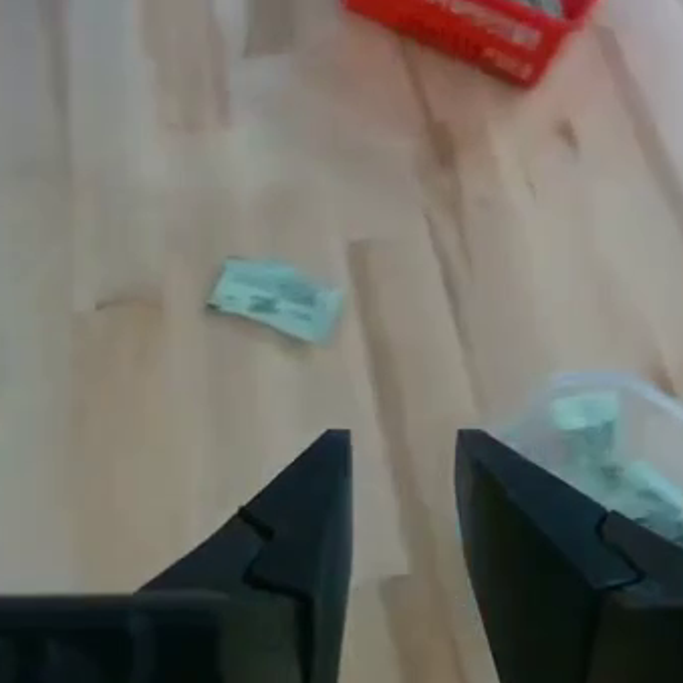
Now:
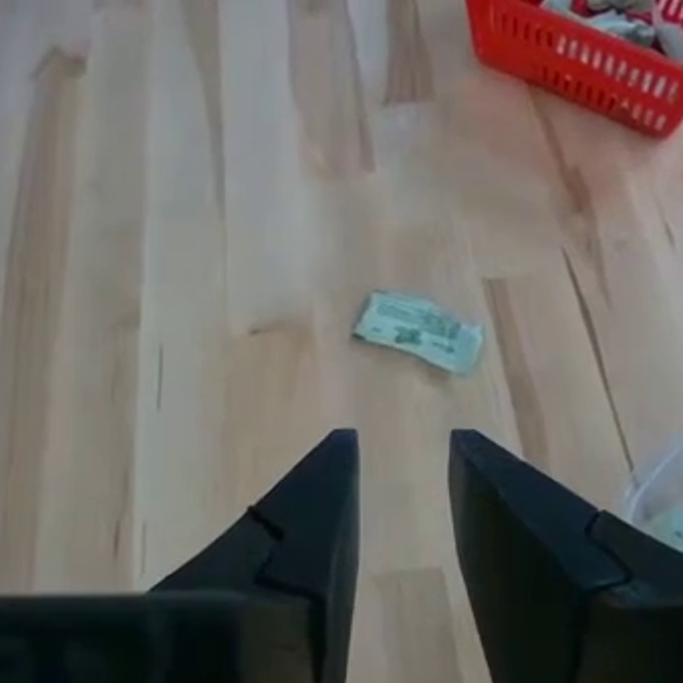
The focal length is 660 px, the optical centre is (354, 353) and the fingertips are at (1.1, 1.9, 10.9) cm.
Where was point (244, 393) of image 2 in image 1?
[91, 373]
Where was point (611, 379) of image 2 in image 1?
[470, 346]
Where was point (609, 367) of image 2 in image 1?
[469, 333]
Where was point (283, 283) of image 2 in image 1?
[133, 252]
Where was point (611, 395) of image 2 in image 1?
[470, 364]
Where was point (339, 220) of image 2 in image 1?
[194, 181]
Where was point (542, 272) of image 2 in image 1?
[405, 236]
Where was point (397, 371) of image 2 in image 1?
[252, 342]
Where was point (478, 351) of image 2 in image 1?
[335, 317]
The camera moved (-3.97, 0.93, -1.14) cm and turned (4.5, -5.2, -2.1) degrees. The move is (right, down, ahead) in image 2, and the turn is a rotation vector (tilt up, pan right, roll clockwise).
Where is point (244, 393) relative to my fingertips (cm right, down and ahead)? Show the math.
Match in image 1: (91, 373)
Lens distortion: small
Corrected for the turn = (91, 373) rotated by (-4.5, 5.2, 2.1) degrees = (156, 415)
Disparity in x = 156 − 244 = -88 px
Pixels from centre = 156 − 354 = -198 px
Depth = (focal length × move right − pixels from centre × move ahead) / disparity = (660 × (-3.97) − (-198) × (-1.14)) / (-88) = (-2620.2 − 225.72) / (-88) = -2845.92 / (-88) = 32.3 cm
Right of the camera = (x − centre x) × depth / focal length = (244 − 354) × 32.3 / 660 = -5.4 cm
Down from the camera = (y − centre y) × depth / focal length = (393 − 353) × 32.3 / 660 = 2.0 cm
From the fingertips = (right, down, depth) − fingertips = (-5.4, 2.0, 32.3) − (1.1, 1.9, 10.9) = (-6.5, 0.1, 21.4) cm
Between the fingers? no
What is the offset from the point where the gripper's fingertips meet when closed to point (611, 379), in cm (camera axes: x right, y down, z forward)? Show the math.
Match in image 1: (470, 346)
Lens distortion: small
Corrected for the turn = (470, 346) rotated by (-4.5, 5.2, 2.1) degrees = (533, 404)
Disparity in x = 533 − 611 = -78 px
Pixels from centre = 533 − 354 = 179 px
Depth = (focal length × move right − pixels from centre × move ahead) / disparity = (660 × (-3.97) − 179 × (-1.14)) / (-78) = (-2620.2 − (-204.06)) / (-78) = -2416.14 / (-78) = 31.0 cm
Right of the camera ≈ 12.2 cm
Down from the camera ≈ 1.3 cm
From the fingertips = (right, down, depth) − fingertips = (12.2, 1.3, 31.0) − (1.1, 1.9, 10.9) = (11.1, -0.6, 20.1) cm
Between the fingers? no
